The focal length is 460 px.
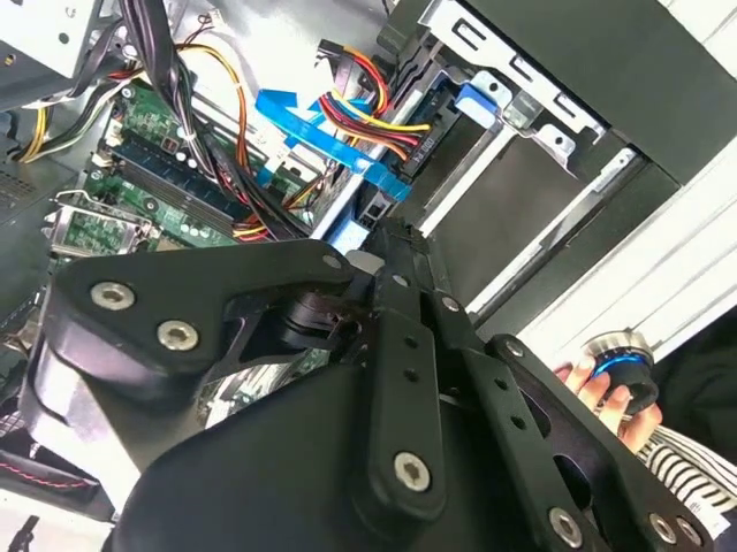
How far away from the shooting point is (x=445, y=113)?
0.187 meters

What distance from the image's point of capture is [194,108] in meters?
0.329

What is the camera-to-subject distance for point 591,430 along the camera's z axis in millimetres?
97

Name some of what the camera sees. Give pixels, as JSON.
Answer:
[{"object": "flat blue wire", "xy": [327, 144]}]

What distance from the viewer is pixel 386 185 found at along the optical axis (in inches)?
7.79

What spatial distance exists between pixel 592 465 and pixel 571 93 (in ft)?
0.425

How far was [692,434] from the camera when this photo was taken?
26.50 inches

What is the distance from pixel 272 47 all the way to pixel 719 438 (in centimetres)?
76.9

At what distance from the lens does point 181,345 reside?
6.9 cm

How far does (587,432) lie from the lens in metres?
0.097

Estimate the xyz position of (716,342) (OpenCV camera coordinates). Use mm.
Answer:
(514, 100, 662)

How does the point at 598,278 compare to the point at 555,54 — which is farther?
the point at 598,278

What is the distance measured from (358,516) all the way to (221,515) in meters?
0.018

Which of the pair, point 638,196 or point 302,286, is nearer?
point 302,286

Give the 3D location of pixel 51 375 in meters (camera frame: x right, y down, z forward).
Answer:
(-0.048, 0.015, 0.068)

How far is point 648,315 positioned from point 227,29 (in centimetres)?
43.6

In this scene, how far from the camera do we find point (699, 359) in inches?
26.35

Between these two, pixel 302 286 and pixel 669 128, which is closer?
pixel 302 286
